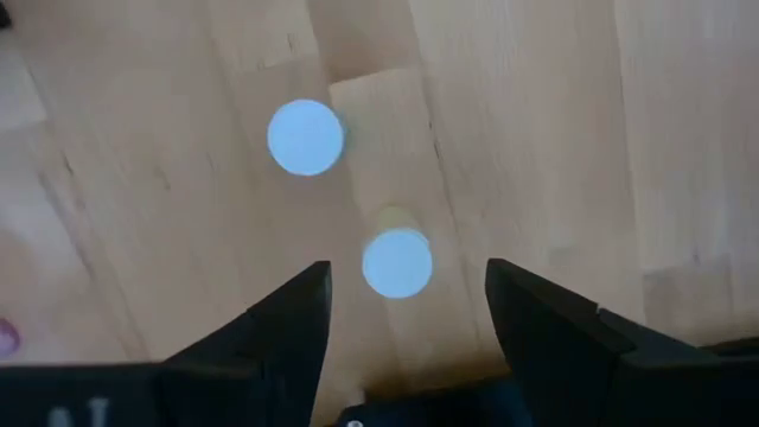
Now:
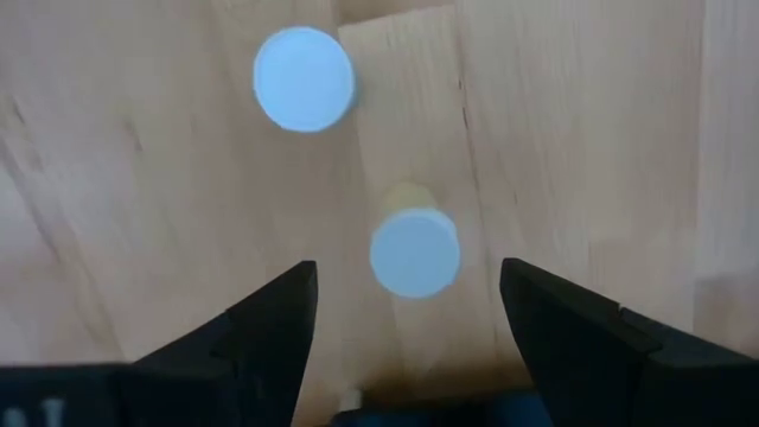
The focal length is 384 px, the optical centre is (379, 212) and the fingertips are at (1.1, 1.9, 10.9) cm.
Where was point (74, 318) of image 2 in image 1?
[107, 329]
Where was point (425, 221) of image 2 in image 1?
[404, 236]
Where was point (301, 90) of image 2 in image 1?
[305, 146]
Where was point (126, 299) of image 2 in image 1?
[153, 309]
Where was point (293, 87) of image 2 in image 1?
[299, 144]
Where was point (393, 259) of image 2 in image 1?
[381, 266]
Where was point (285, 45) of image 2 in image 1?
[291, 115]
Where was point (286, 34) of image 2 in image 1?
[292, 106]
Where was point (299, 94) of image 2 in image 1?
[303, 149]
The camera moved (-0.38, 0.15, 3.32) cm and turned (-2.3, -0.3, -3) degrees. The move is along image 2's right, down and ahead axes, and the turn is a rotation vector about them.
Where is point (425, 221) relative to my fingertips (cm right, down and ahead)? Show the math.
In image 1: (404, 236)
Lens distortion: small
Corrected for the turn = (404, 236) rotated by (2.3, 0.3, 3) degrees = (405, 222)
Parallax in x = 405 - 425 = -20 px
Pixels from centre = 405 - 379 = 26 px
Depth = (focal length * move right - pixels from centre * move ahead) / parallax = (384 * (-0.38) - 26 * 3.32) / (-20) = (-145.92 - 86.32) / (-20) = -232.24 / (-20) = 11.6 cm
Right of the camera = (x - centre x) * depth / focal length = (425 - 379) * 11.6 / 384 = 1.4 cm
Down from the camera = (y - centre y) * depth / focal length = (221 - 212) * 11.6 / 384 = 0.3 cm
From the fingertips = (right, down, depth) - fingertips = (1.4, 0.3, 11.6) - (1.1, 1.9, 10.9) = (0.3, -1.6, 0.7) cm
If I closed now, would that point be between the fingertips? maybe
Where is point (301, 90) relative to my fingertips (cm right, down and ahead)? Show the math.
In image 1: (305, 146)
Lens distortion: small
Corrected for the turn = (305, 146) rotated by (2.3, 0.3, 3) degrees = (310, 126)
Parallax in y = 126 - 90 = 36 px
Pixels from centre = 126 - 212 = -86 px
Depth = (focal length * move down - pixels from centre * move ahead) / parallax = (384 * 0.15 - (-86) * 3.32) / 36 = (57.6 - (-285.52)) / 36 = 343.12 / 36 = 9.5 cm
Right of the camera = (x - centre x) * depth / focal length = (301 - 379) * 9.5 / 384 = -1.9 cm
Down from the camera = (y - centre y) * depth / focal length = (90 - 212) * 9.5 / 384 = -3.0 cm
From the fingertips = (right, down, depth) - fingertips = (-1.9, -3.0, 9.5) - (1.1, 1.9, 10.9) = (-3.0, -4.9, -1.4) cm
If I closed now, would that point be between the fingertips? no
